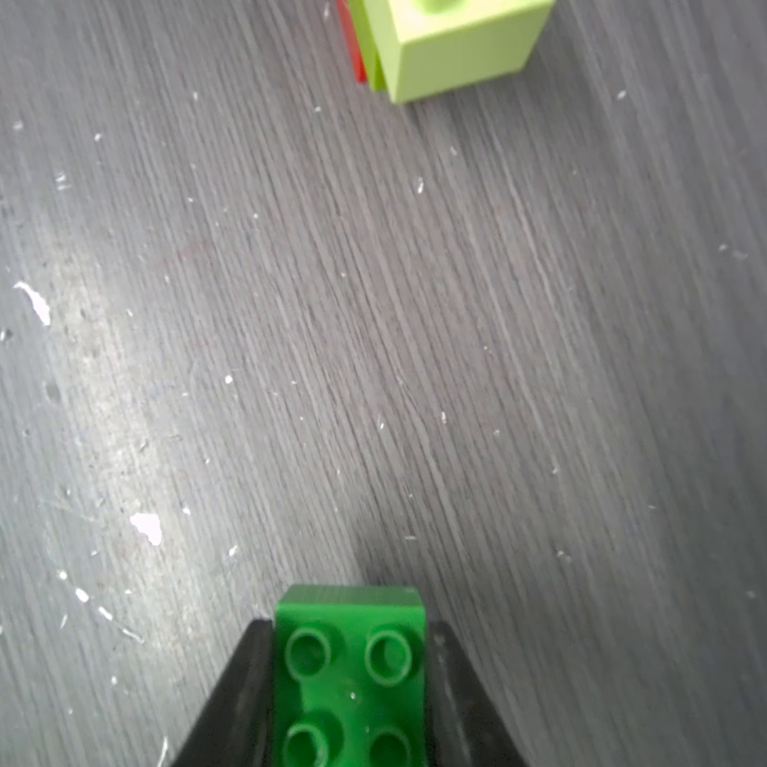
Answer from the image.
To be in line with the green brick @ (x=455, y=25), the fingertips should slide 1.7 centimeters to the right.
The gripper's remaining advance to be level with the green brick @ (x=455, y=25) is 4.8 centimeters.
